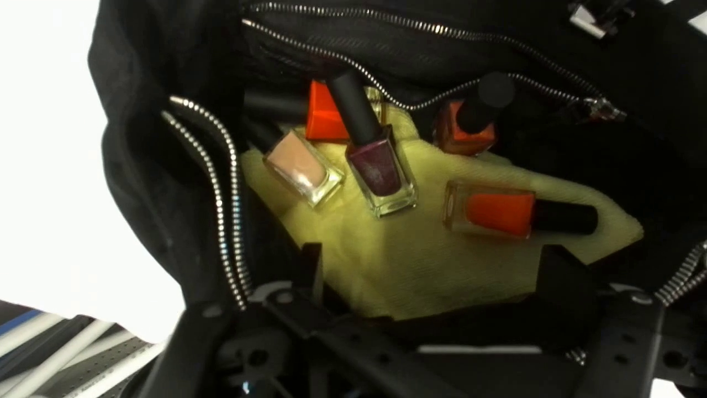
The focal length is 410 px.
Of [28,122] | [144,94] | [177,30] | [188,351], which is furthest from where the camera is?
[28,122]

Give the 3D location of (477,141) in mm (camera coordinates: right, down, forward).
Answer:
(66, -33, 220)

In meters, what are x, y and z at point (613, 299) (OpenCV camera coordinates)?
(0.075, 0.028, 0.118)

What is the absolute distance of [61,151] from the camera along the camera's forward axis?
31.7 cm

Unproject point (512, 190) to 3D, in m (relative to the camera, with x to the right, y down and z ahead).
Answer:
(0.090, -0.006, 0.231)

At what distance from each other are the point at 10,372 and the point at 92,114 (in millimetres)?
931

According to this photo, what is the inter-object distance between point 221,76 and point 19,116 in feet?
0.726

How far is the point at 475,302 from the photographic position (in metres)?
0.228

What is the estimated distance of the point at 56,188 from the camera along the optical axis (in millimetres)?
330

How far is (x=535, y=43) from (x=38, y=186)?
0.378m

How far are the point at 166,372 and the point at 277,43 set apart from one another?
16.3cm

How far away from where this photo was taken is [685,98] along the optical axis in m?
0.164

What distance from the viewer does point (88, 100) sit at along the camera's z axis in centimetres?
29.8

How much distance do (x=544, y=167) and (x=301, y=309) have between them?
18.4cm

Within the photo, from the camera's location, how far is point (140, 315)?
35.6 cm

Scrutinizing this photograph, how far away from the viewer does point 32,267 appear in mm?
363

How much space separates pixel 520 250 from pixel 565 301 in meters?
0.098

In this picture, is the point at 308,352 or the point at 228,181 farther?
the point at 228,181

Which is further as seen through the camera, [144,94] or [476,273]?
[476,273]

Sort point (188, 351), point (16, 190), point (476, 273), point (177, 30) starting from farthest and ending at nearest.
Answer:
point (16, 190)
point (476, 273)
point (177, 30)
point (188, 351)

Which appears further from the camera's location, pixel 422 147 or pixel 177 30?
pixel 422 147

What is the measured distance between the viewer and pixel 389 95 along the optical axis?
8.54 inches

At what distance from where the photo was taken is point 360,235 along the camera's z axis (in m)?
0.241
